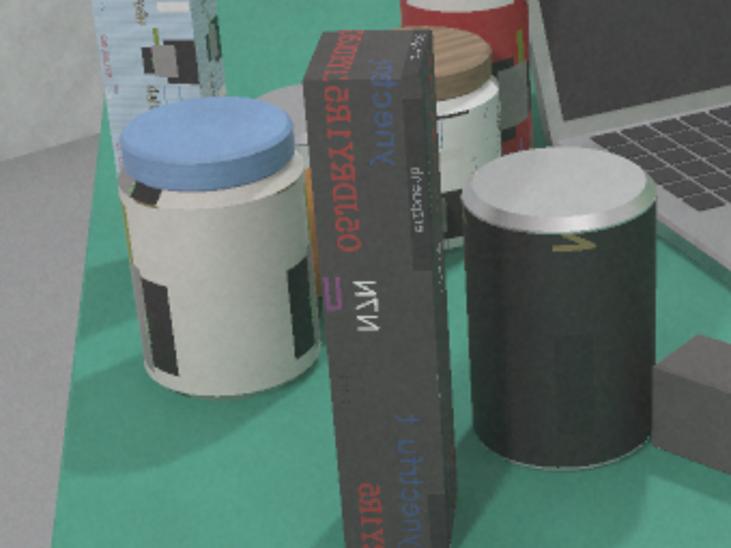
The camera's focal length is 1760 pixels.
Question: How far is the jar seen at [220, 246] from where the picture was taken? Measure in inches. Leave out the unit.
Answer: 28.0

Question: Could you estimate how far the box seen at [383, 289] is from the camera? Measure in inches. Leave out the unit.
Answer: 23.1

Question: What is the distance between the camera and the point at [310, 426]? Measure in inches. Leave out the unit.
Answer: 28.6

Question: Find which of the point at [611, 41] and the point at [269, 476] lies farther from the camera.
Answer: point at [611, 41]

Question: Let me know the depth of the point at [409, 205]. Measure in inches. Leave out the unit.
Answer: 22.5

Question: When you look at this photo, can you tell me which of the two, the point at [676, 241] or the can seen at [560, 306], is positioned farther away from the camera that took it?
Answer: point at [676, 241]

